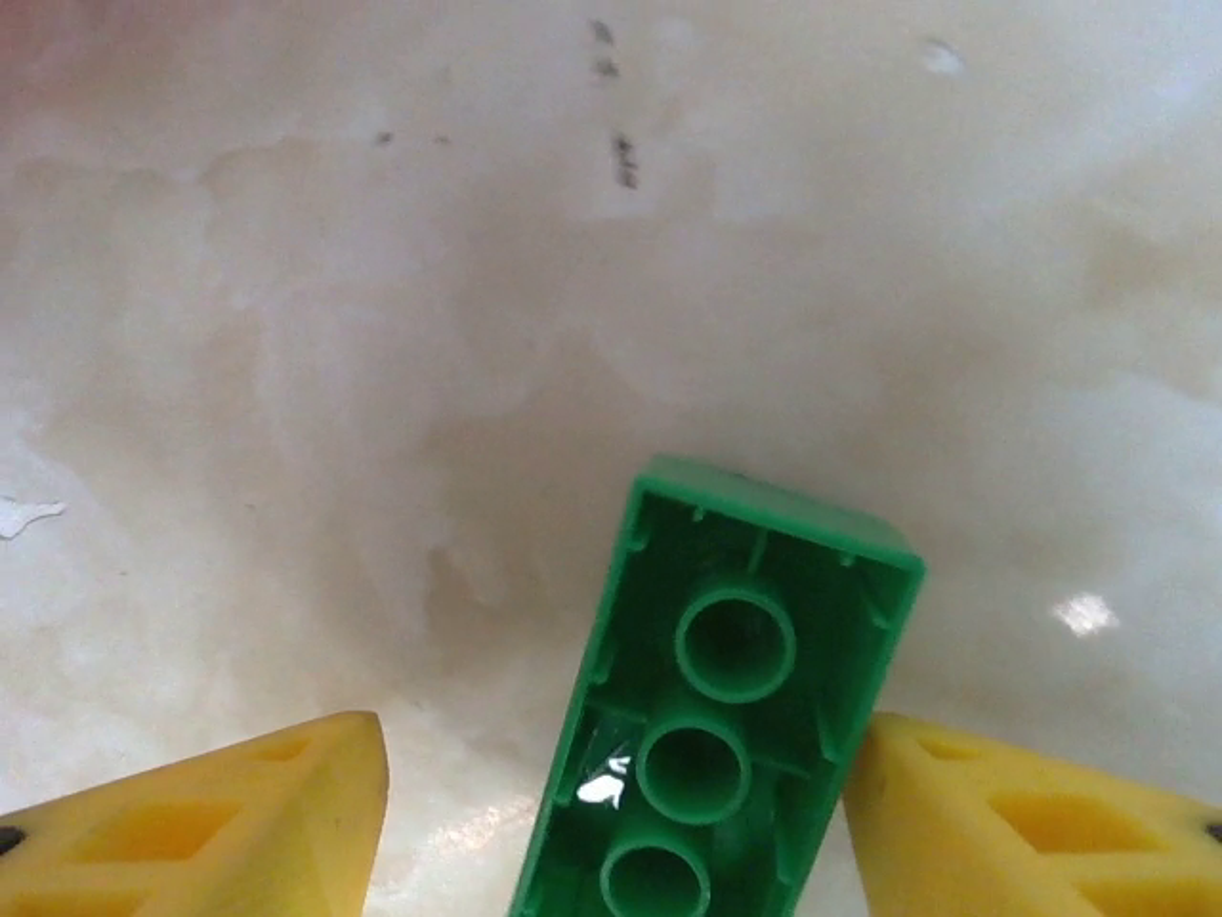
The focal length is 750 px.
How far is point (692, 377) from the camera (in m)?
0.101
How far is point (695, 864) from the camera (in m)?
0.085
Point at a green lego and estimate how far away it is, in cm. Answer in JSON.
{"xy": [757, 600], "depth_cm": 8.0}
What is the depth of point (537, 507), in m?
0.107
